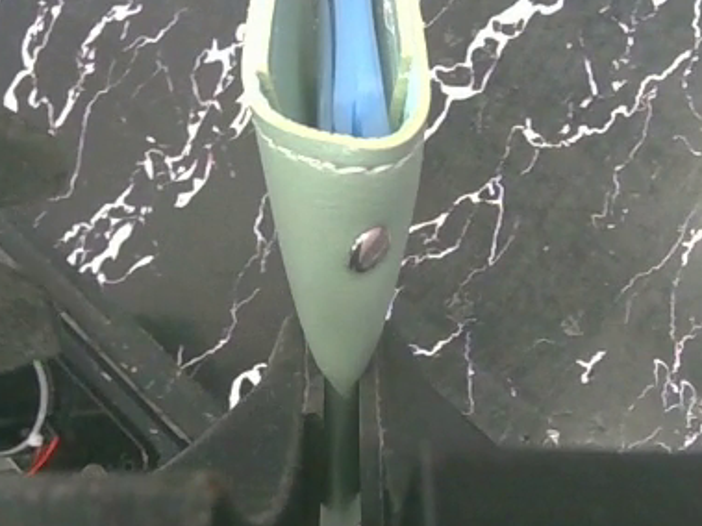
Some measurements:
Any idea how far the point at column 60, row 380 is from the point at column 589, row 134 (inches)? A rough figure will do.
13 inches
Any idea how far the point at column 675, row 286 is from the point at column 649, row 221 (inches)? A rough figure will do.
1 inch
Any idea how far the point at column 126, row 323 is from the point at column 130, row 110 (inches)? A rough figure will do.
5 inches
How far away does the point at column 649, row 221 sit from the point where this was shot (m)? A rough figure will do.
0.34 metres
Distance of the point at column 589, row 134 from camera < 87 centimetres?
yes
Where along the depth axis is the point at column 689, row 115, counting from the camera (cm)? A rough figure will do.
34 centimetres
